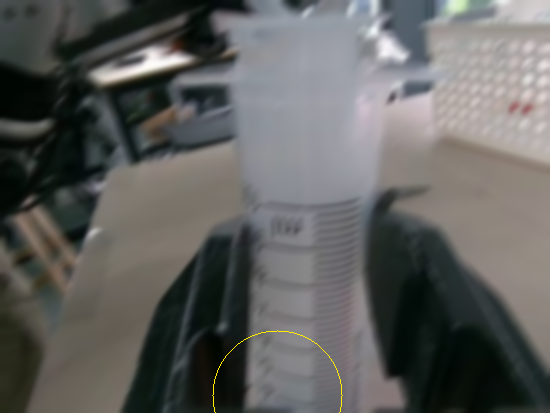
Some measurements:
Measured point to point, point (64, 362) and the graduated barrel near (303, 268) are 243 mm apart.
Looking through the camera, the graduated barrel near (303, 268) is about 90 mm away.
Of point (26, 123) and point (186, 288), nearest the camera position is point (186, 288).
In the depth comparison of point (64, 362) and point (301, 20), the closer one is point (301, 20).
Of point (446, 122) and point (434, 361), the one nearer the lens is point (434, 361).
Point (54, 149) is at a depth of 269 mm.
